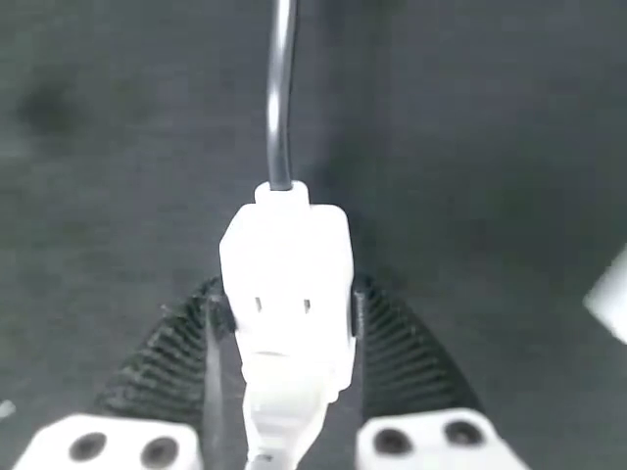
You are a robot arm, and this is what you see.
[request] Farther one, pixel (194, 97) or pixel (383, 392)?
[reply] Pixel (194, 97) is further.
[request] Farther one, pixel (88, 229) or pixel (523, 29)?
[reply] Pixel (88, 229) is further.
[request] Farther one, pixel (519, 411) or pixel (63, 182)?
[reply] Pixel (519, 411) is further.
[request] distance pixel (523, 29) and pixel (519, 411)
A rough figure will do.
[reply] 14cm or so.
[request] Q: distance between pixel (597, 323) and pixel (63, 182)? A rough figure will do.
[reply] That's roughly 18cm.
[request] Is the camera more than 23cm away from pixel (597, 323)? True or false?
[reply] false
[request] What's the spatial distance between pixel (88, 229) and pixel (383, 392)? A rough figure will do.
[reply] ~11cm
